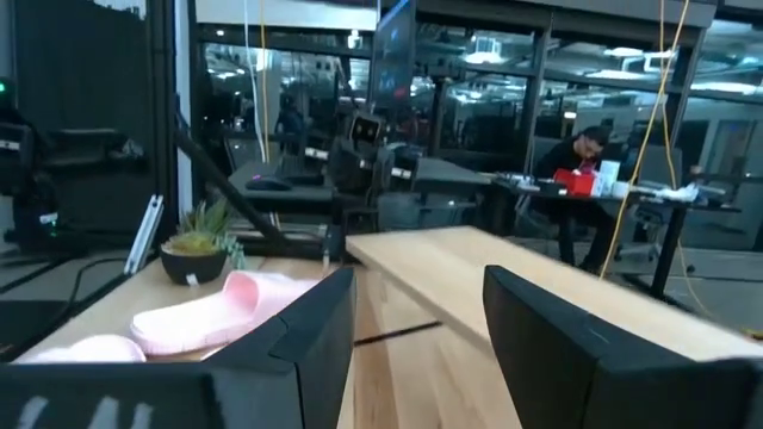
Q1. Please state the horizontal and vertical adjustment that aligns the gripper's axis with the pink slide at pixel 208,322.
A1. Left by 23.3 cm; down by 23.2 cm

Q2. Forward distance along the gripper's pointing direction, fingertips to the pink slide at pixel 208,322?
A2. Approx. 30.1 cm

